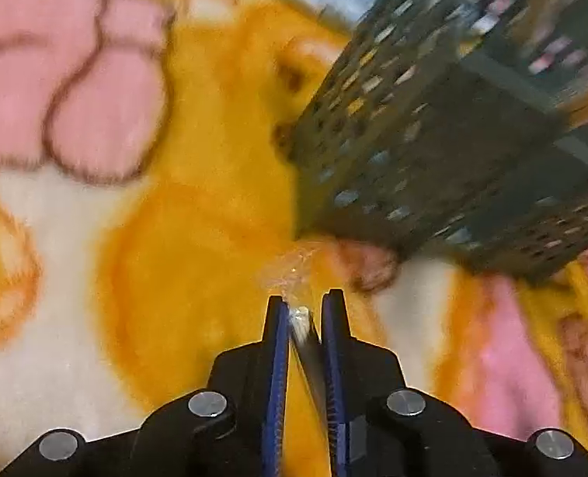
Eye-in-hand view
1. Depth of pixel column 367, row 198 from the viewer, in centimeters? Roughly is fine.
It's about 20 cm away.
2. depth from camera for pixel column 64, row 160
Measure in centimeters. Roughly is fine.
Roughly 17 cm.
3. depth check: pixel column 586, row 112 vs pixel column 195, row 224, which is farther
Pixel column 195, row 224 lies farther out.
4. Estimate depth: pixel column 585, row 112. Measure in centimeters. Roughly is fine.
Pixel column 585, row 112 sits about 15 cm away.
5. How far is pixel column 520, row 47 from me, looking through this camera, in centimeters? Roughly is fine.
Roughly 18 cm from the viewpoint.
